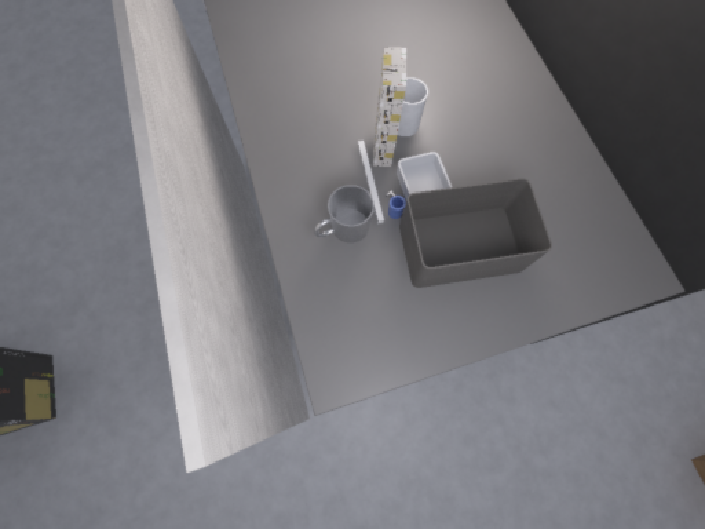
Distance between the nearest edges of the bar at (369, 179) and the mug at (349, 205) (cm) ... 2
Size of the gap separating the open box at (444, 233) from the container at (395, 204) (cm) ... 1
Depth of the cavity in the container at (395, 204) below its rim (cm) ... 5
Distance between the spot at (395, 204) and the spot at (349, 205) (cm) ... 11
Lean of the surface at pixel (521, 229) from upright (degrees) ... 0
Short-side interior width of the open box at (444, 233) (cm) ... 16
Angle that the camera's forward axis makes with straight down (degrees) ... 20
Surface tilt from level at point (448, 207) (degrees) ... 90
